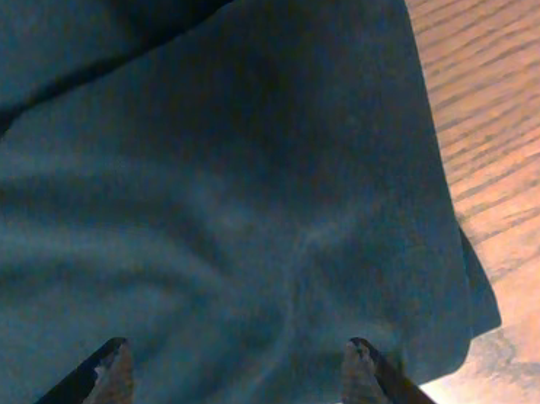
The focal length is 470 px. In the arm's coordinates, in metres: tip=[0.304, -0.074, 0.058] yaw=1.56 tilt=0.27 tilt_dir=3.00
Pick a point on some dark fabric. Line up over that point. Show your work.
Dark fabric: at (111, 153)
Going straight down, the gripper lands at: (231, 274)
Gap right in the image ~ -0.038 m
Gap up in the image ~ 0.041 m
Image right, in the arm's axes = (cos(yaw), sin(yaw)) = (cos(1.56), sin(1.56)) = (0.011, 1.000)
Image up, in the arm's axes = (-sin(yaw), cos(yaw)) = (-1.000, 0.011)
Move = gap right * image right + gap up * image up = -0.038 * (0.011, 1.000) + 0.041 * (-1.000, 0.011) = (-0.041, -0.038) m
Target = tip + move = (0.304, -0.074) + (-0.041, -0.038) = (0.263, -0.112) m
Length of the move = sqrt((-0.041)**2 + (-0.038)**2) = 0.056 m
Already lined up (within 0.02 m)? 0.056 >= 0.02, so no
